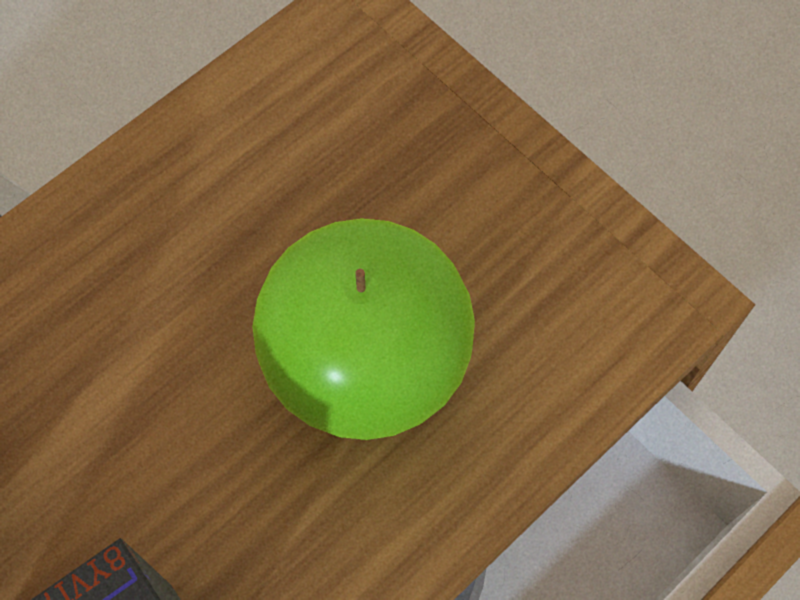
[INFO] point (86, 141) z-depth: 174 cm
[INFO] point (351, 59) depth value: 42 cm
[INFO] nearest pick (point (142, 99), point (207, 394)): point (207, 394)
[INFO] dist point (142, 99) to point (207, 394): 147 cm
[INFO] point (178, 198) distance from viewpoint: 40 cm
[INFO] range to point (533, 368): 37 cm
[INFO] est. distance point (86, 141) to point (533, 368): 148 cm
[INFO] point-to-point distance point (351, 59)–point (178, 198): 8 cm
